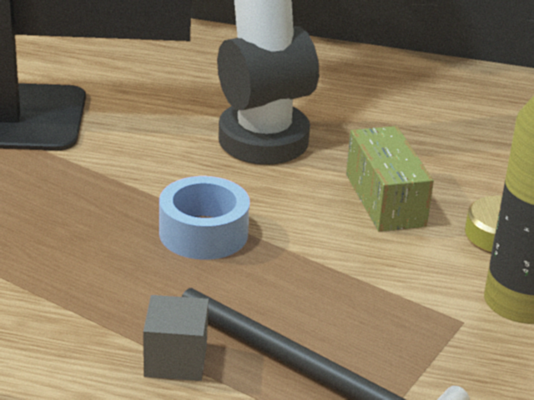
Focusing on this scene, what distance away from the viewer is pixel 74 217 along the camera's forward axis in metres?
1.507

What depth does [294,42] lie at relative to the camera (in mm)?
1595

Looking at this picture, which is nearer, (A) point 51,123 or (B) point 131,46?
(A) point 51,123

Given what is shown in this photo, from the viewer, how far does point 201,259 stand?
4.755ft

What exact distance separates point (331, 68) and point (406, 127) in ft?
0.643

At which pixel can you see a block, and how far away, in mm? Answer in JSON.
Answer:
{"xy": [175, 337], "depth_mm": 1244}

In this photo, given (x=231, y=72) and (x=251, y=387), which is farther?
(x=231, y=72)

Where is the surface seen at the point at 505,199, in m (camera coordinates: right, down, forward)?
(0.256, 0.000, 1.334)

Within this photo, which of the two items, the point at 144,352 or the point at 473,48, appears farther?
the point at 473,48

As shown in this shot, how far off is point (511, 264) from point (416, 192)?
18.8 cm

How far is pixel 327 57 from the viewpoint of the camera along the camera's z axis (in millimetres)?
1907

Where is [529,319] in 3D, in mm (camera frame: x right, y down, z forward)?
(291, 133, 1378)

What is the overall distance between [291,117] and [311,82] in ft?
0.217

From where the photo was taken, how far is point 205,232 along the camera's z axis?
142.8 centimetres

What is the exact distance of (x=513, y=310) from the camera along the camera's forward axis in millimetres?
1377

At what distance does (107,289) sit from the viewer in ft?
4.569

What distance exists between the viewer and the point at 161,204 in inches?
57.29

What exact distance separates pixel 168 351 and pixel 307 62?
1.631ft
